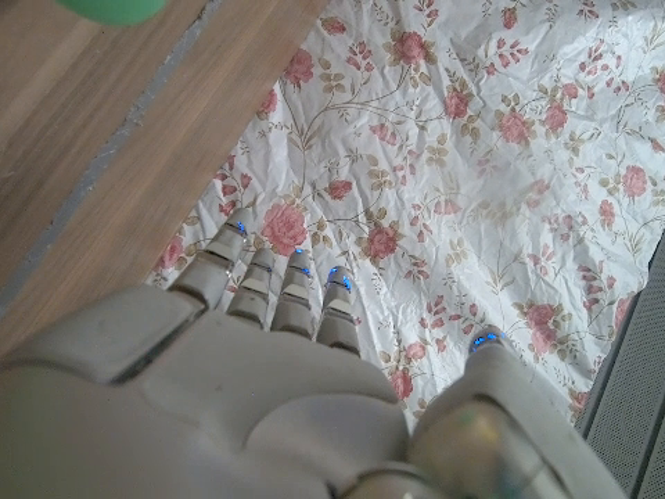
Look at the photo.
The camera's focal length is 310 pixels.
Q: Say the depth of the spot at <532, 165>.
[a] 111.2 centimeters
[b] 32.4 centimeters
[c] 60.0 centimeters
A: c
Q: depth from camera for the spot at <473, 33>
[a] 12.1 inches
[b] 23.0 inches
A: b
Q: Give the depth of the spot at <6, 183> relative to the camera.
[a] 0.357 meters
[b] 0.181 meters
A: b
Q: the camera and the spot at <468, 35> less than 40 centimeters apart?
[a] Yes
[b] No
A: b
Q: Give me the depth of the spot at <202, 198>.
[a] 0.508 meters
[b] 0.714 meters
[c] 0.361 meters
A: a
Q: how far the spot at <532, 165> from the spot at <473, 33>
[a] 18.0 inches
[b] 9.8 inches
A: b
